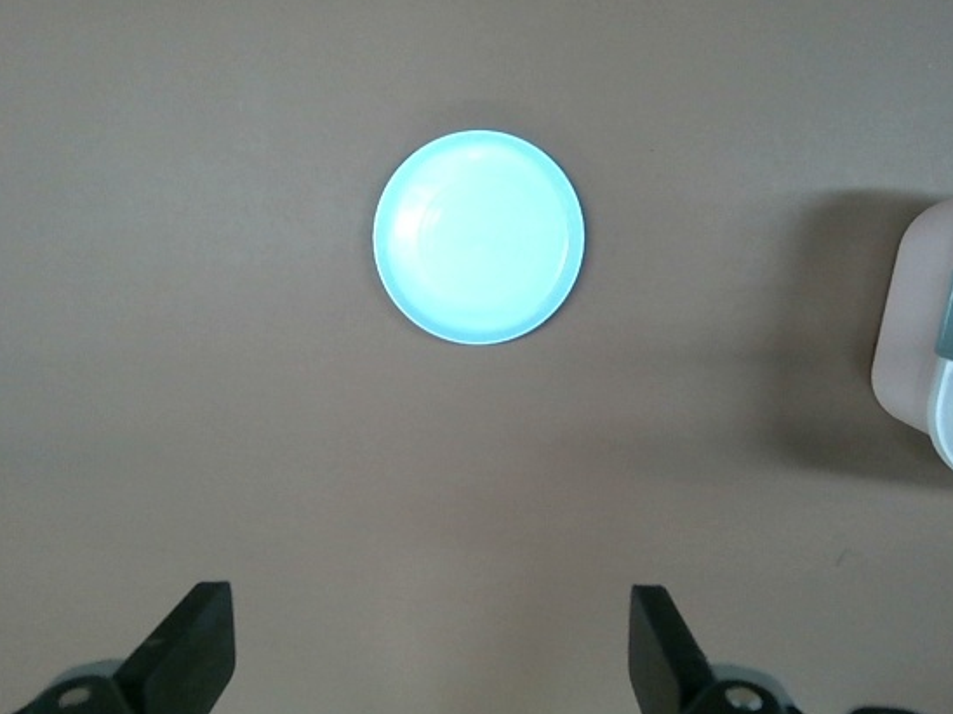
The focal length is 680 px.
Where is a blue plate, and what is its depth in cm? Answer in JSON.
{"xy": [477, 214], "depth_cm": 59.9}
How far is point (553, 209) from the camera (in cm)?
59.3
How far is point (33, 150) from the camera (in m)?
0.616
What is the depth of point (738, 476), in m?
0.632
